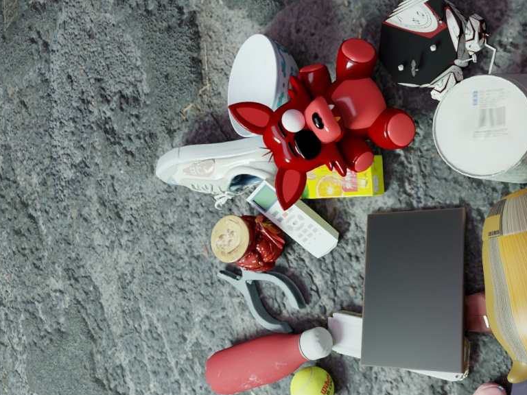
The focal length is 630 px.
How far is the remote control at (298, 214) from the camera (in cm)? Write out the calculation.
Edge pixels: (257, 186), (332, 249)
True span parallel to the image plane ≈ 14.4 cm
Apparent span = √((332 − 257)² + (249 − 186)²) = 98 px
Depth = focal length × true span / apparent span = 630 × 14.4 / 98 = 92.6 cm
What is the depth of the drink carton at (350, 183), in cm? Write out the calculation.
Edge pixels: (306, 180), (383, 175)
True span parallel to the image plane ≈ 11.0 cm
Apparent span = √((383 − 306)² + (180 − 175)²) = 77 px
Depth = focal length × true span / apparent span = 630 × 11.0 / 77 = 90.0 cm
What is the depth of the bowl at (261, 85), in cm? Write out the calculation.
Edge pixels: (275, 41), (242, 136)
True span parallel to the image plane ≈ 14.6 cm
Apparent span = √((275 − 242)² + (136 − 41)²) = 101 px
Depth = focal length × true span / apparent span = 630 × 14.6 / 101 = 91.1 cm
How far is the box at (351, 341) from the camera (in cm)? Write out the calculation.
Edge pixels: (328, 328), (469, 362)
True span parallel to the image plane ≈ 20.3 cm
Apparent span = √((469 − 328)² + (362 − 328)²) = 145 px
Depth = focal length × true span / apparent span = 630 × 20.3 / 145 = 88.2 cm
